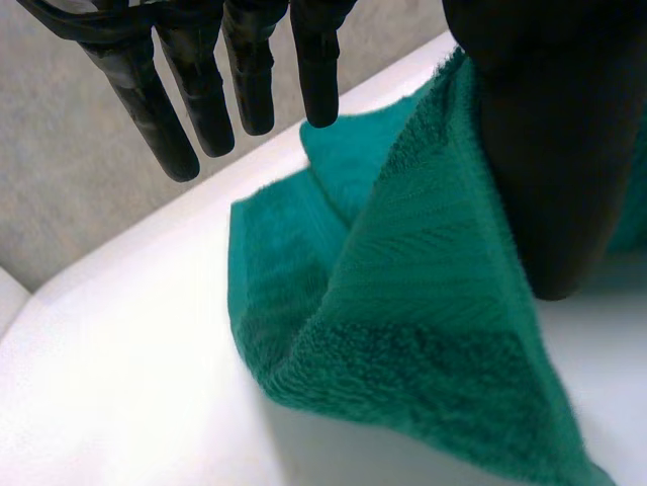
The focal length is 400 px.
[request] Check if the surface at 48,406 is closer to camera than the surface at 230,415.
[reply] no
[request] what is distance of the surface at 126,274 to the camera
Use a full sentence.
[reply] The z-distance from the camera to the surface at 126,274 is 465 millimeters.
[request] Hey, which is nearer the camera, the surface at 25,233 or the surface at 35,332? Use a full sentence.
[reply] Depth-wise, of the surface at 25,233 and the surface at 35,332, the nearer is the surface at 35,332.
[request] distance from camera to the surface at 108,268? Use a full sentence.
[reply] Judging by eye, the surface at 108,268 is 514 millimeters from the camera.
[request] How far does the surface at 84,64 lie from the point of view of this shot? Use a full sentence.
[reply] The surface at 84,64 appears at a camera distance of 546 millimeters.
[request] Please compute the straight-line distance between the surface at 25,233 and the surface at 230,415. Use a full sentence.
[reply] The distance separating the surface at 25,233 and the surface at 230,415 is roughly 553 millimeters.
